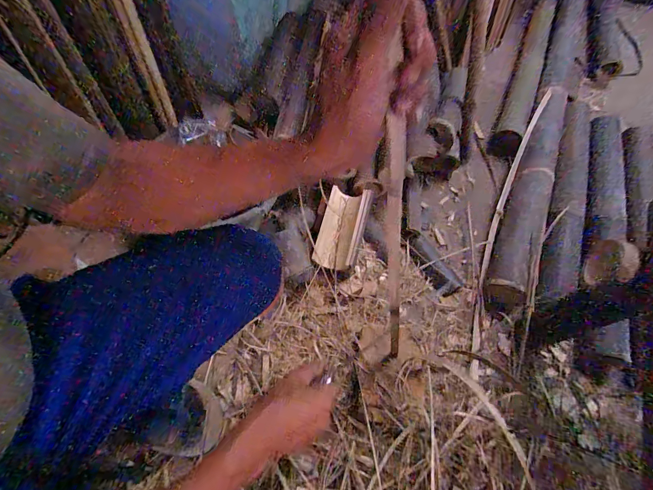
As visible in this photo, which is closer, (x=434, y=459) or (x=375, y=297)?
(x=434, y=459)

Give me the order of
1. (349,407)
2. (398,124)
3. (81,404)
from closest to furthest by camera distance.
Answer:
(81,404) → (349,407) → (398,124)

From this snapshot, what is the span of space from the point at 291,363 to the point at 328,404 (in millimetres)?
96

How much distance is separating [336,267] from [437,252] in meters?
0.230

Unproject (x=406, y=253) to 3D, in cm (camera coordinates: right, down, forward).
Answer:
(17.6, 1.9, 73.3)

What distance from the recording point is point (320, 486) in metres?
0.503

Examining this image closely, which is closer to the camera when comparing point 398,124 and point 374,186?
point 398,124

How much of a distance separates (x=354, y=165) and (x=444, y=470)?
0.553 m

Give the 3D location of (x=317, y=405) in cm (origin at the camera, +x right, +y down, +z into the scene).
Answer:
(-1.5, 27.5, 57.4)

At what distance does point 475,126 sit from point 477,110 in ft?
0.106

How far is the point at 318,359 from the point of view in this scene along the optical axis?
0.610m

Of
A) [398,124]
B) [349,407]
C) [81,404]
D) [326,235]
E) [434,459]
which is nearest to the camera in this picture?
[81,404]

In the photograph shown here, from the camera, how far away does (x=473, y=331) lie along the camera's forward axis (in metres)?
0.657

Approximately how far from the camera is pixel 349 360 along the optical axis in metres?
0.601

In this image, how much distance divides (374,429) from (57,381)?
42.9cm

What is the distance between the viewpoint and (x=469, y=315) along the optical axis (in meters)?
0.675

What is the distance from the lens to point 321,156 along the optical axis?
2.348 ft

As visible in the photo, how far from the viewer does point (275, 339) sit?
0.630m

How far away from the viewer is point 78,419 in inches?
12.24

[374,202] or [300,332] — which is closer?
[300,332]

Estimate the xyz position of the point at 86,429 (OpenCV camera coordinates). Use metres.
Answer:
(-0.223, 0.172, 0.311)

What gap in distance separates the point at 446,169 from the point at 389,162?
18.5 centimetres

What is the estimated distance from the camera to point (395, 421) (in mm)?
530
